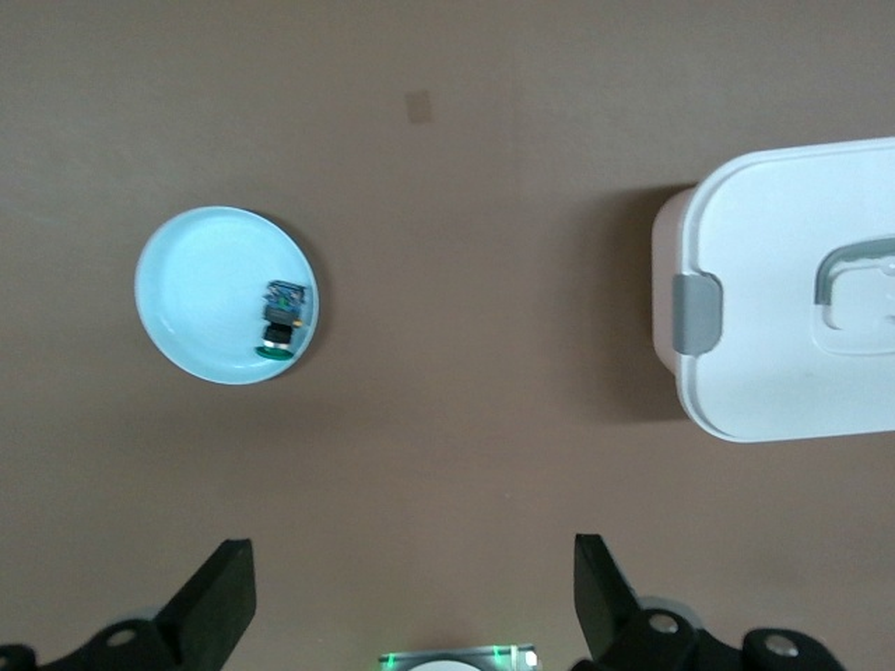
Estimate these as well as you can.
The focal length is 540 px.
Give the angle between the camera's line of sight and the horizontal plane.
approximately 77 deg
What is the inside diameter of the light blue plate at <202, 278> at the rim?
approximately 17.6cm
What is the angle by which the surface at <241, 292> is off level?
approximately 1 deg
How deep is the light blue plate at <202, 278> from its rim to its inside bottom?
approximately 1.6cm
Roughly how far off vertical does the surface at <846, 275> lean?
approximately 87 deg
